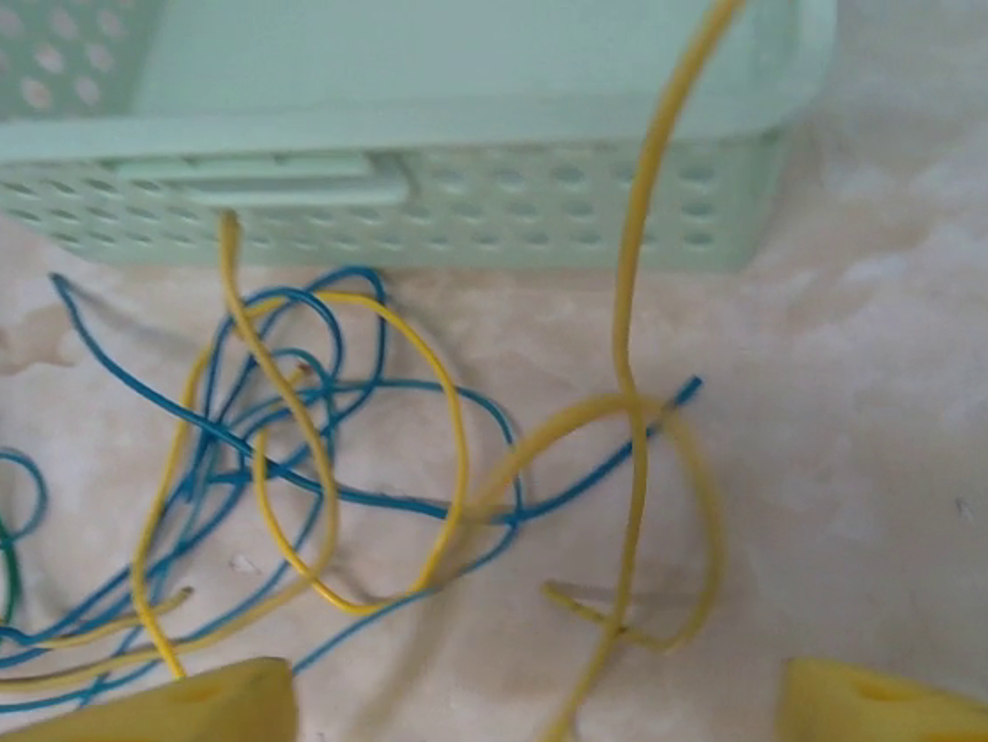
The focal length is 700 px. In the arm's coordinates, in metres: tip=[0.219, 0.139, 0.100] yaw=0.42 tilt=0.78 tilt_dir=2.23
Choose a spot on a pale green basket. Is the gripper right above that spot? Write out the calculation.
Pale green basket: pixel (381, 130)
Where the gripper would land: (619, 668)
Gap right in the picture ≈ -0.033 m
Gap up in the picture ≈ 0.106 m
Picture right, in the arm's axes = (cos(yaw), sin(yaw)) = (cos(0.42), sin(0.42)) = (0.913, 0.408)
Picture up, in the arm's axes = (-sin(yaw), cos(yaw)) = (-0.408, 0.913)
Move = gap right × picture right + gap up × picture up = -0.033 × (0.913, 0.408) + 0.106 × (-0.408, 0.913) = (-0.073, 0.083) m
New position = tip + move = (0.219, 0.139) + (-0.073, 0.083) = (0.146, 0.222) m
Length of the move = √((-0.073)² + 0.083²) = 0.111 m
Lined up (within 0.02 m)? 0.111 ≥ 0.02, so no
